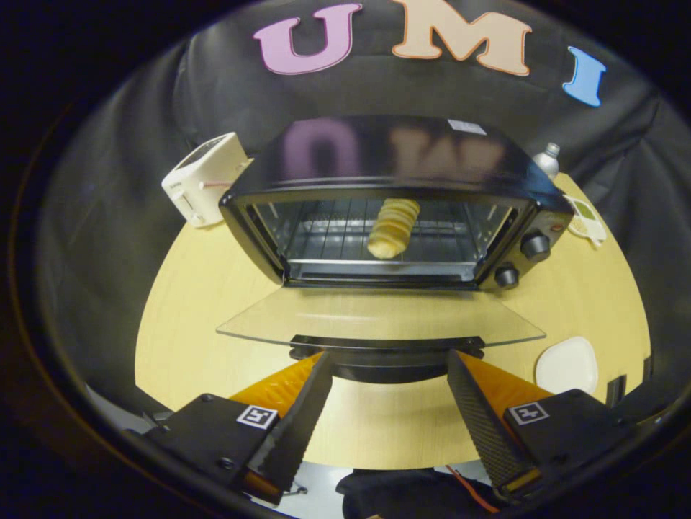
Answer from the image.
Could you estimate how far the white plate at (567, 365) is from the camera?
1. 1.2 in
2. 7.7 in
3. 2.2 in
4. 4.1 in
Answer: 2
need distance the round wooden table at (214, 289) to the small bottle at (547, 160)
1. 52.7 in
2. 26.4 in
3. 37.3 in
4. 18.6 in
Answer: 2
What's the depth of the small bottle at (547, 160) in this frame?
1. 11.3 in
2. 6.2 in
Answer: 1
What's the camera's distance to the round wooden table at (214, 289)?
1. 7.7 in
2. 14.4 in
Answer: 2
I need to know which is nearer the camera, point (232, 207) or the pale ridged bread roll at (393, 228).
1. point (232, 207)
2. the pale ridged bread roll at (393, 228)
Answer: 1
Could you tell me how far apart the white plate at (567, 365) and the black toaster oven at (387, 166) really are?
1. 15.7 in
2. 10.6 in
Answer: 1
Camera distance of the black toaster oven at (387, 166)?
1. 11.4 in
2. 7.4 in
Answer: 2
